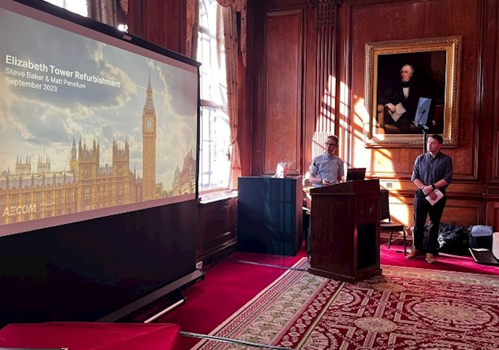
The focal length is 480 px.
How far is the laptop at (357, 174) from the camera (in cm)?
536.3
